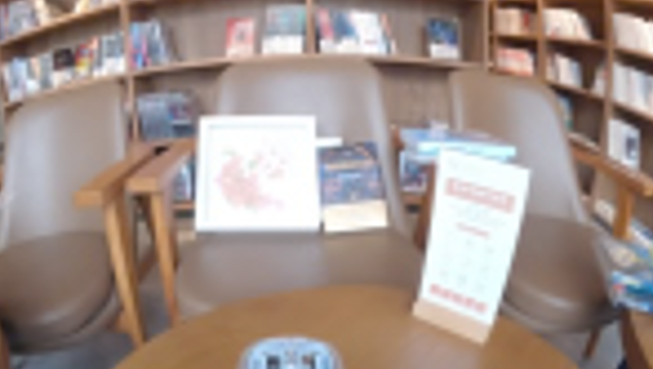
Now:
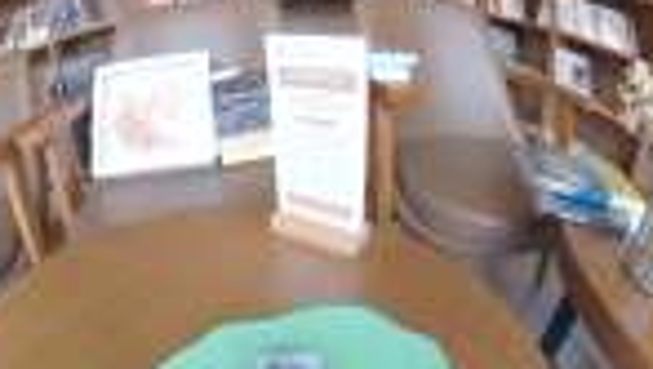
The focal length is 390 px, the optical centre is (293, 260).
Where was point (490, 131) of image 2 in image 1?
[558, 211]
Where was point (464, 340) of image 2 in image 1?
out of view
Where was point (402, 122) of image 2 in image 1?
hidden
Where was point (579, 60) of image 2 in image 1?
[631, 130]
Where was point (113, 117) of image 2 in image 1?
[216, 171]
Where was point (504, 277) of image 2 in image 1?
[557, 347]
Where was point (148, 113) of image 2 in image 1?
[253, 171]
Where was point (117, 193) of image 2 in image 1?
[220, 249]
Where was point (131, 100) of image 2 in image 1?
[235, 155]
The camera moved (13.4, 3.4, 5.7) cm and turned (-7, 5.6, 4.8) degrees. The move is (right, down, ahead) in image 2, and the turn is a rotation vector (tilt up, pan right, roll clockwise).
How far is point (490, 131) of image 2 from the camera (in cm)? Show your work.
Match in image 1: (558, 211)
Lens distortion: too large to triangulate
Depth ≈ 99.5 cm
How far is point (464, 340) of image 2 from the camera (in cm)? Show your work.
Match in image 1: out of view, so can't triangulate
Depth ≈ 30.9 cm
